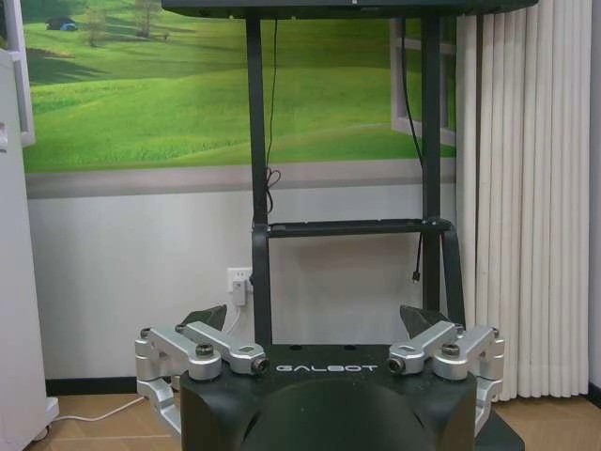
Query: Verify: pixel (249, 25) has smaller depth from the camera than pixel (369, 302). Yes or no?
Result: yes
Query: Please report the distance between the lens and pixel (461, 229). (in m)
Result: The camera is separated from pixel (461, 229) by 1.117 meters.
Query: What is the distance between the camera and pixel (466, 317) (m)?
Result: The distance between the lens and pixel (466, 317) is 1.110 meters.
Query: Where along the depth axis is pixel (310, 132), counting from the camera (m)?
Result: In camera coordinates, pixel (310, 132) has a depth of 1.198 meters.
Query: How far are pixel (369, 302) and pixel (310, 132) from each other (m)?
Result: The Euclidean distance from pixel (369, 302) to pixel (310, 132) measures 0.605 meters.
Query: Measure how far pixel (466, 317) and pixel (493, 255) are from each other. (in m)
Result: Going straight from pixel (466, 317) to pixel (493, 255) covers 0.204 meters.
